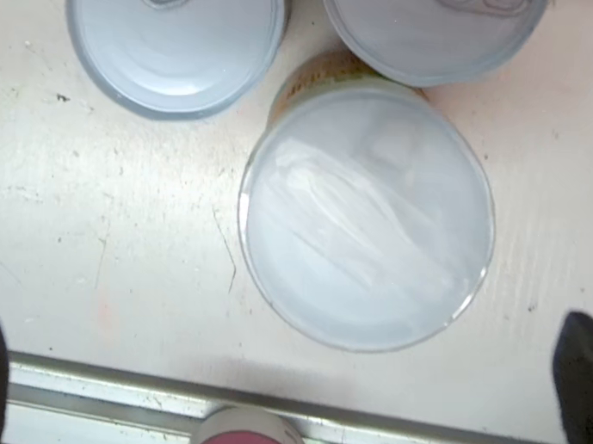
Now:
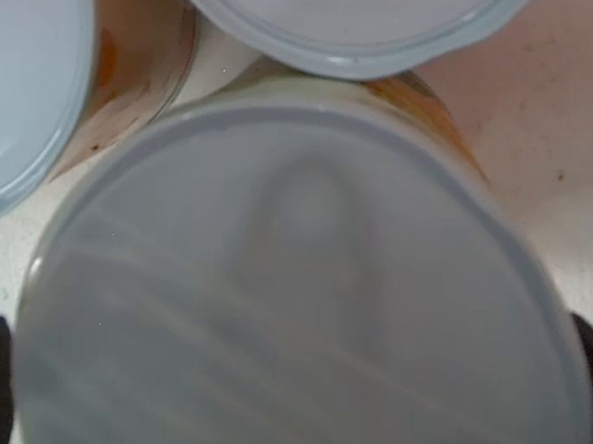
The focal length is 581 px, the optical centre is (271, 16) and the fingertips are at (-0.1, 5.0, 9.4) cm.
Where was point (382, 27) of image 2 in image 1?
[427, 62]
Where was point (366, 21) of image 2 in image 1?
[420, 57]
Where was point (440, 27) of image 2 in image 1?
[455, 68]
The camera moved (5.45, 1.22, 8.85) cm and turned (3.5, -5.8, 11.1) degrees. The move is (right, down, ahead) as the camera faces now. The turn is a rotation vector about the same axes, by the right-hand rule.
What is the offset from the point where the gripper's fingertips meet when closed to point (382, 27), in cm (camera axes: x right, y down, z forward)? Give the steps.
In image 1: (427, 62)
Lens distortion: small
Corrected for the turn = (427, 62) rotated by (-3.5, 5.8, -11.1) degrees = (502, 62)
Shift in x = 502 - 382 = 120 px
Pixels from centre = 502 - 271 = 231 px
Depth = (focal length × move right - pixels from centre × move ahead) / shift = (581 × 5.45 - 231 × 8.85) / 120 = (3166.45 - 2044.35) / 120 = 1122.1 / 120 = 9.4 cm
Right of the camera = (x - centre x) × depth / focal length = (382 - 271) × 9.4 / 581 = 1.8 cm
Down from the camera = (y - centre y) × depth / focal length = (27 - 16) × 9.4 / 581 = 0.2 cm
From the fingertips = (right, down, depth) - fingertips = (1.8, 0.2, 9.4) - (-0.1, 5.0, 9.4) = (1.9, -4.8, 0.0) cm
Would closing now pinch that exact spot? no
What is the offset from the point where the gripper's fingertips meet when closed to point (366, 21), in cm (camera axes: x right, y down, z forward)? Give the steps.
In image 1: (420, 57)
Lens distortion: small
Corrected for the turn = (420, 57) rotated by (-3.5, 5.8, -11.1) degrees = (494, 58)
Shift in x = 494 - 366 = 128 px
Pixels from centre = 494 - 271 = 223 px
Depth = (focal length × move right - pixels from centre × move ahead) / shift = (581 × 5.45 - 223 × 8.85) / 128 = (3166.45 - 1973.55) / 128 = 1192.9 / 128 = 9.3 cm
Right of the camera = (x - centre x) × depth / focal length = (366 - 271) × 9.3 / 581 = 1.5 cm
Down from the camera = (y - centre y) × depth / focal length = (21 - 16) × 9.3 / 581 = 0.1 cm
From the fingertips = (right, down, depth) - fingertips = (1.5, 0.1, 9.3) - (-0.1, 5.0, 9.4) = (1.6, -4.9, -0.1) cm
Would closing now pinch that exact spot? no
